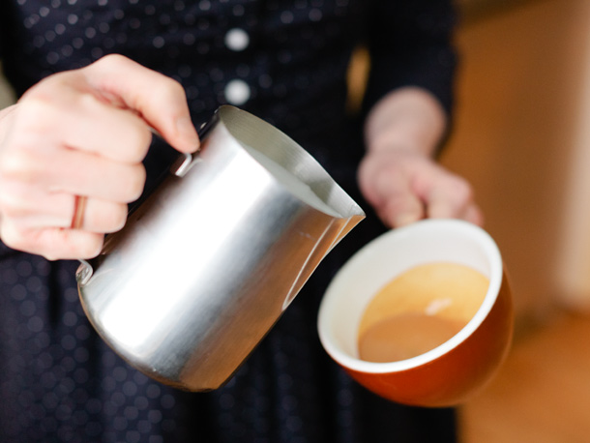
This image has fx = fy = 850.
Between the metal pouring jug at (216, 253) and the coffee cup at (450, 302), the distance is 0.153 metres.
The cup rim at (447, 344) appears at a camera distance of 0.360 metres.
Of the metal pouring jug at (216, 253) and the coffee cup at (450, 302), the one nearer the lens is the metal pouring jug.
The camera sees the spot at pixel (390, 146) at a depth of 0.503 metres.
